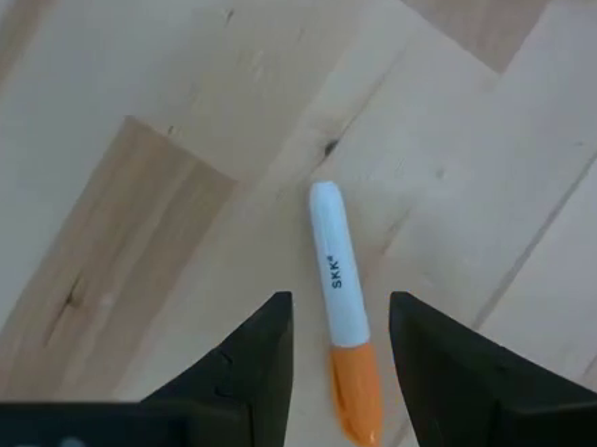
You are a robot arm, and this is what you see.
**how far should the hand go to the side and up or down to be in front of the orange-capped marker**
Right 0.3 cm; down 1.9 cm.

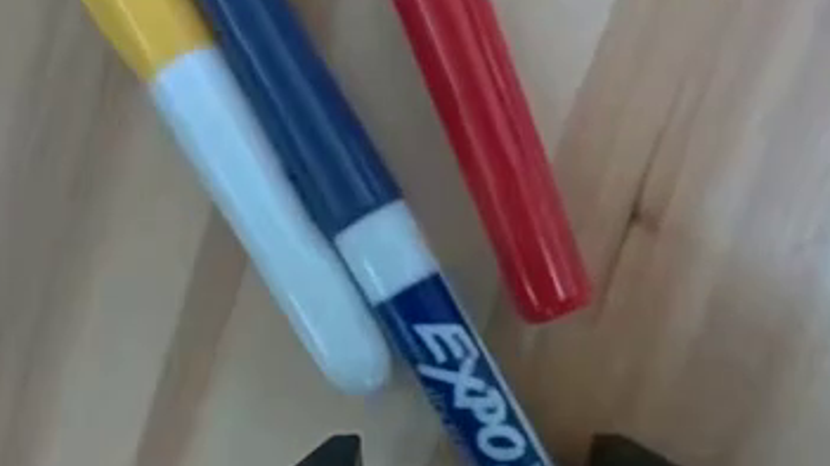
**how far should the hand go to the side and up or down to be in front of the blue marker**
Left 1.1 cm; up 2.8 cm.

